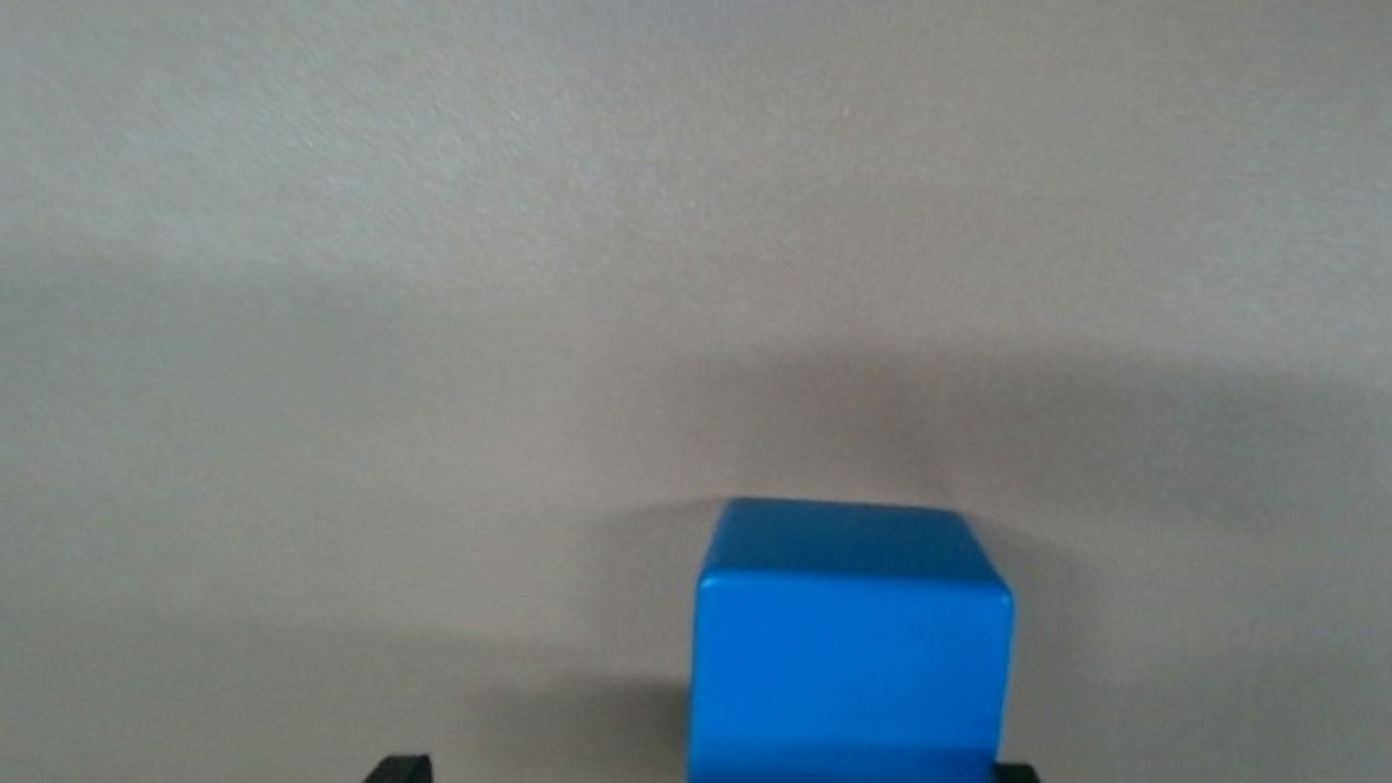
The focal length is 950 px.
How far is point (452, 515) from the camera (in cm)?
19.1
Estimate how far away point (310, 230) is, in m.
0.182
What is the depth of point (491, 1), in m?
0.174
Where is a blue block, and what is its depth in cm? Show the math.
Pixel: (854, 623)
Endpoints: (694, 673), (1002, 696)
Size in pixels = √((1002 − 694)² + (696 − 673)²) = 309 px
Physical size ≈ 4.8 cm
Distance = focal length × physical size ÷ size in pixels = 950 × 4.8 ÷ 309 = 14.8 cm
